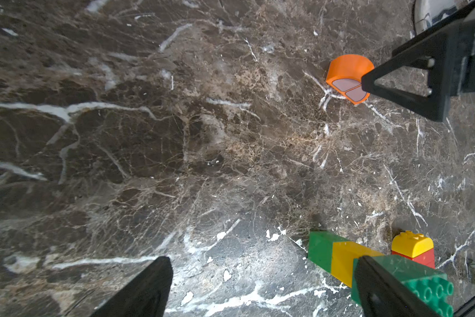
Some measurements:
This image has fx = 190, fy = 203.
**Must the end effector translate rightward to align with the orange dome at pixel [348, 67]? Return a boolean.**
true

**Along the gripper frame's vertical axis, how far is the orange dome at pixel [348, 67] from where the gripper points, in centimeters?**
Move 8.2 cm up.

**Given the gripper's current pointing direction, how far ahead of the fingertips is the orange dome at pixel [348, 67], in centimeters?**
That'd be 20.0 cm.

